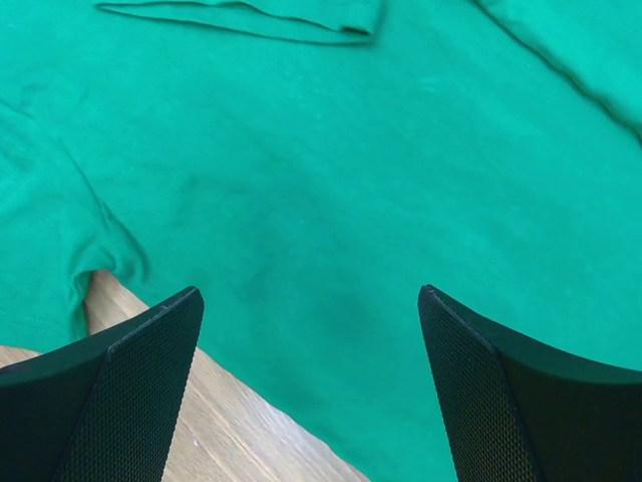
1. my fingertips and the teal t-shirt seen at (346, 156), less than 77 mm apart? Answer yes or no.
No
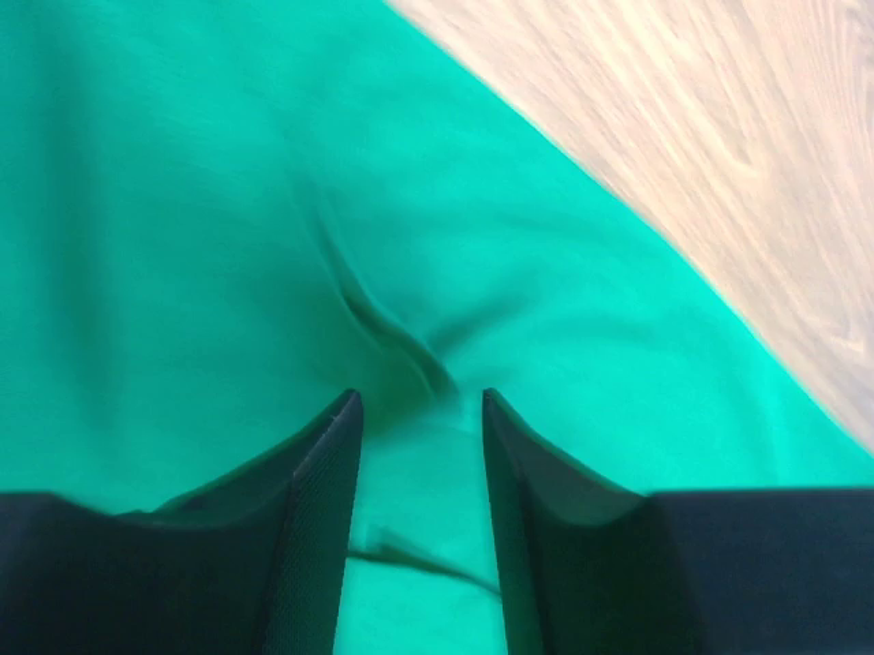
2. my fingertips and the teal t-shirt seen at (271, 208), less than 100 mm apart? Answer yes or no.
Yes
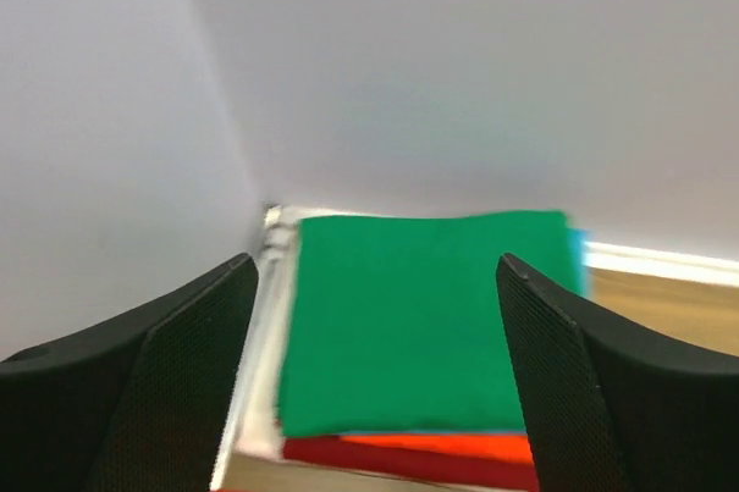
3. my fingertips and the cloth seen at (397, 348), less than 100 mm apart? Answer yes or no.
No
